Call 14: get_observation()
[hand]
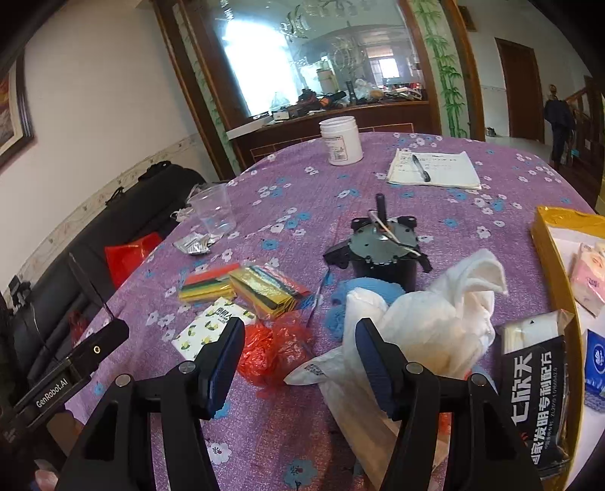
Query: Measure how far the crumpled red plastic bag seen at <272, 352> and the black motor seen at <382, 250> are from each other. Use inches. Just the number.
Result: 4.3
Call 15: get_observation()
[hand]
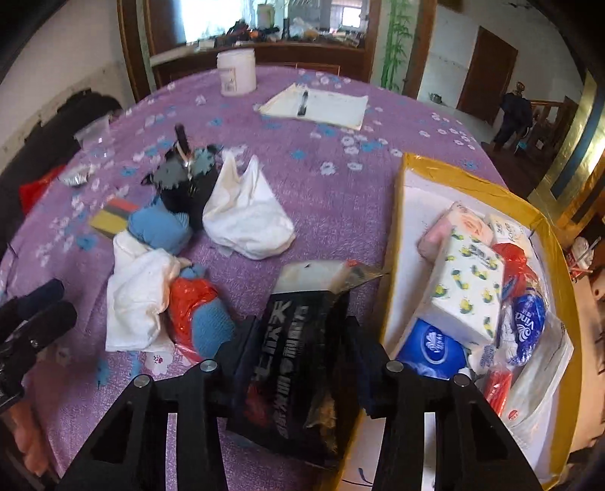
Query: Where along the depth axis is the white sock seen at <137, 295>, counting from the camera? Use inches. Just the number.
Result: 4.6
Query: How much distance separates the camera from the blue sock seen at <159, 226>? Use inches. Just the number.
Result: 5.6
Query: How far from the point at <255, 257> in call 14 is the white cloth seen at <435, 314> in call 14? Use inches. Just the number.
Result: 9.4
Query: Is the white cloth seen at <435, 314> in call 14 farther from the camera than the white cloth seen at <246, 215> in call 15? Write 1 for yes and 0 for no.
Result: 0
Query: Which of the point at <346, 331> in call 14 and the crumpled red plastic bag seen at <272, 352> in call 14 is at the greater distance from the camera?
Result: crumpled red plastic bag seen at <272, 352> in call 14
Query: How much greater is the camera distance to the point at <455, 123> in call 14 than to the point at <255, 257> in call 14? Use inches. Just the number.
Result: 23.2
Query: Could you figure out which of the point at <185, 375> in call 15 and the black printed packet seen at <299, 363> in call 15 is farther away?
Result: black printed packet seen at <299, 363> in call 15
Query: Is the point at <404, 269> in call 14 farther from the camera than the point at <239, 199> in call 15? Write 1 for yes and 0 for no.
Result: 0
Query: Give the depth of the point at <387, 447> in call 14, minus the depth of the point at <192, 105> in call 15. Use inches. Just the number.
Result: -12.1
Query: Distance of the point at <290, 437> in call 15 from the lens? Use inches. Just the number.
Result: 3.4
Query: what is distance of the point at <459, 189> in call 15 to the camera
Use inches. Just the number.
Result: 8.3
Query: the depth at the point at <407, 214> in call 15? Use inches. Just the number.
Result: 8.3
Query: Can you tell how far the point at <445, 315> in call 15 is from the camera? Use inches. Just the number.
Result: 4.3
